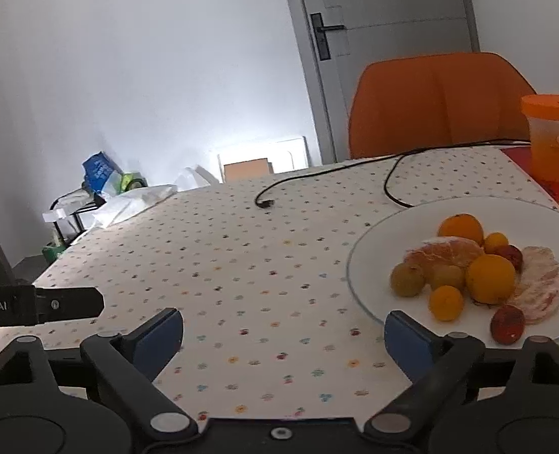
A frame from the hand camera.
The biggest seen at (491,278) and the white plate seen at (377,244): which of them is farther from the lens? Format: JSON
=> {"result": "white plate"}
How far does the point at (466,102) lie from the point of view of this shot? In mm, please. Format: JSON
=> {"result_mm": 768}
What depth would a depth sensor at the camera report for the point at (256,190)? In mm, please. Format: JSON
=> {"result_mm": 624}
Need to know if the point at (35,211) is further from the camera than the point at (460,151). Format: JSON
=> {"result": true}
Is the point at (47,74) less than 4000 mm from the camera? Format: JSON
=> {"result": true}
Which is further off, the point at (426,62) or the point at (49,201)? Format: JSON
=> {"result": "point at (49,201)"}
